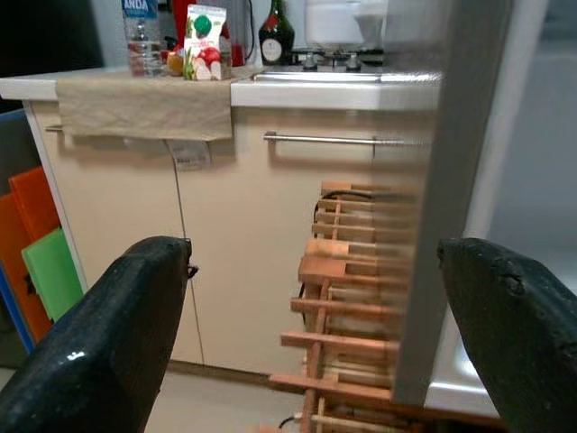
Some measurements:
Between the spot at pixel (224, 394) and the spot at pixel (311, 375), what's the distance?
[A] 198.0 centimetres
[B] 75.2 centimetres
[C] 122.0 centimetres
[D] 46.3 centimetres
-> [B]
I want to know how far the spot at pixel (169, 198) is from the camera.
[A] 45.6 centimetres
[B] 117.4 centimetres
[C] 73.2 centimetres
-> [C]
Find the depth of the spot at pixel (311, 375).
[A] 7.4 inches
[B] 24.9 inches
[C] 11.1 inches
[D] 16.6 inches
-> [C]
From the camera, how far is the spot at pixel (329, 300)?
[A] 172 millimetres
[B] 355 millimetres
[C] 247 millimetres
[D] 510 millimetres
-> [B]
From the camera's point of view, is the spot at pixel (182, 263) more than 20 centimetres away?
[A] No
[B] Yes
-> [A]
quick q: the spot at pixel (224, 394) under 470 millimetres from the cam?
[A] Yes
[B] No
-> [B]
